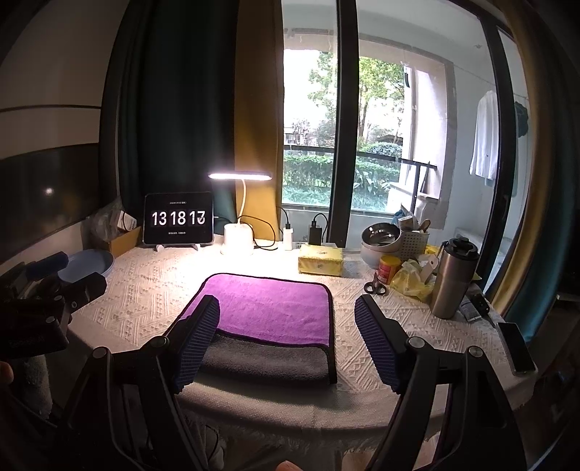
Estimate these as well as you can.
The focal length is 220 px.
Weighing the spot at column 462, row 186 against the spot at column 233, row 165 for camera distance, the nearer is the spot at column 233, row 165.
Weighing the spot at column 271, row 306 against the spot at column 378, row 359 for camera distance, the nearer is the spot at column 378, row 359.
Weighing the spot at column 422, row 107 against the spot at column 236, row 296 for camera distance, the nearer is the spot at column 236, row 296.
